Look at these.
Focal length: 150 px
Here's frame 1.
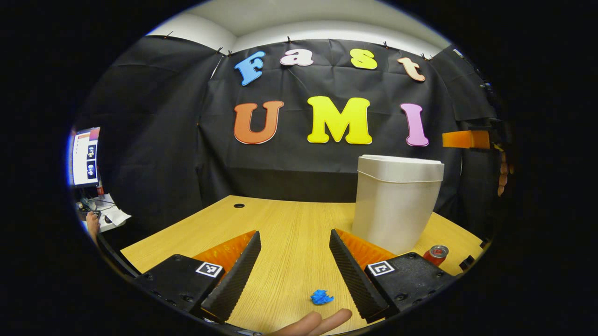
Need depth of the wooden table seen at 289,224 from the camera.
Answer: 468 millimeters.
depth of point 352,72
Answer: Its depth is about 644 millimeters.
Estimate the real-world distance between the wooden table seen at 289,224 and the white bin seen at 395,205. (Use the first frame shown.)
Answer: approx 339 millimeters
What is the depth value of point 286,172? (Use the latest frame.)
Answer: Maybe 718 millimeters.
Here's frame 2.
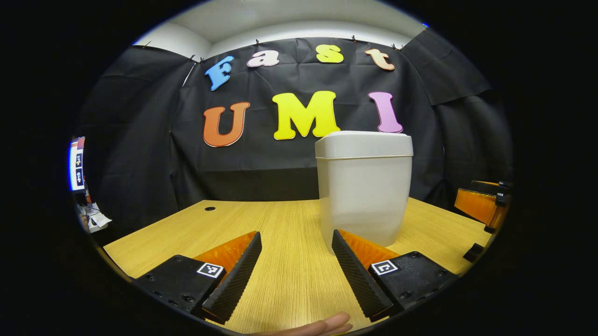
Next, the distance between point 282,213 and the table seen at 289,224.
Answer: ~97 millimeters
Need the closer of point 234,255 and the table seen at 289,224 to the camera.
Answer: Should be point 234,255.
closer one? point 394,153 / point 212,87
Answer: Point 394,153.
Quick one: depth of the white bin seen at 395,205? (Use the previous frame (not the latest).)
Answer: The camera is 230 millimeters from the white bin seen at 395,205.
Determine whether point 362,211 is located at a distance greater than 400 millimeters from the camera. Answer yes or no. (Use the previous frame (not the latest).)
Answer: no
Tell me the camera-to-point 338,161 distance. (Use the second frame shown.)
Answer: The camera is 222 millimeters from point 338,161.
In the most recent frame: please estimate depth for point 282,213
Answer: Estimated at 529 millimeters.
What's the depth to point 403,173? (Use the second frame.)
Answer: 218 millimeters from the camera.
